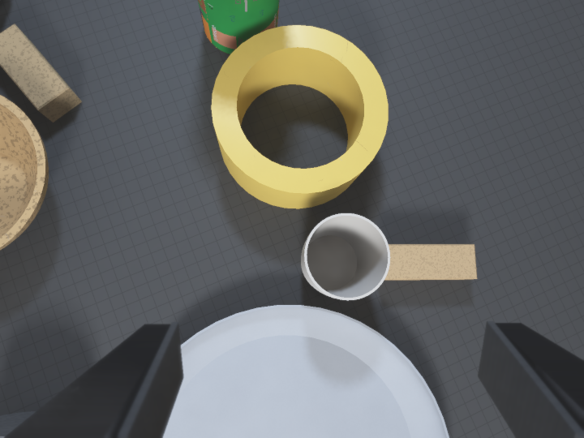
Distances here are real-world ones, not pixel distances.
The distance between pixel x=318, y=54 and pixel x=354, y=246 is 12.3 cm.
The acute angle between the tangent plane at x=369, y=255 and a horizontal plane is 86 deg.
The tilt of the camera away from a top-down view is 10 deg.
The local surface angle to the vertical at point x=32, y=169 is 42 deg.
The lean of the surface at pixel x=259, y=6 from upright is 0 deg.
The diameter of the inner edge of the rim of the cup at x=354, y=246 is 4.4 cm.
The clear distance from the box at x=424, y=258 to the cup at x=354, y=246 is 1.0 cm.
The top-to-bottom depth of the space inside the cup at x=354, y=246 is 5.7 cm.
